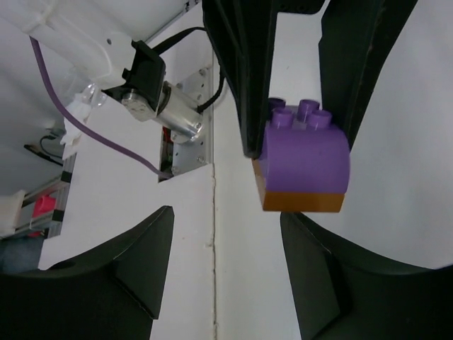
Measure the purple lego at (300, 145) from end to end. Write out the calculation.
True size ≈ 3.2 cm
Opposite edges: (263, 145), (348, 147)
Size in pixels = √((348 - 263)² + (147 - 145)²) = 85 px
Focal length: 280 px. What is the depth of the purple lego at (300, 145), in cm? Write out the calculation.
Depth = focal length × true size / size in pixels = 280 × 3.2 / 85 = 10.5 cm
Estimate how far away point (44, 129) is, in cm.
117.6
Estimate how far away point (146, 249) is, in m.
0.102
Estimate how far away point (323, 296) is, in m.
0.085
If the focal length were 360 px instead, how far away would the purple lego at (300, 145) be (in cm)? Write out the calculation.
Depth = focal length × true size / size in pixels = 360 × 3.2 / 85 = 13.6 cm
